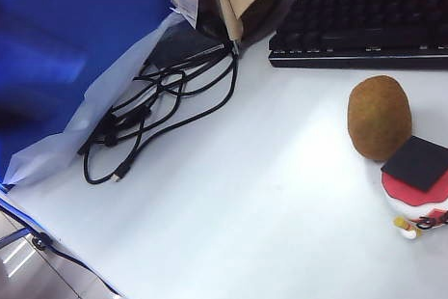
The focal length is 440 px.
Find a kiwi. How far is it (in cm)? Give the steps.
Location: (378, 109)
Opposite edges: (380, 75), (380, 160)
Span in pixels = 160 − 75 = 85 px
Real span ≈ 7.0 cm
Depth = focal length × real span ÷ span in pixels = 440 × 7.0 ÷ 85 = 36.2 cm
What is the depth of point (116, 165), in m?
0.527
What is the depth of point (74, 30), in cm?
56.9
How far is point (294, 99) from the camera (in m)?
0.474
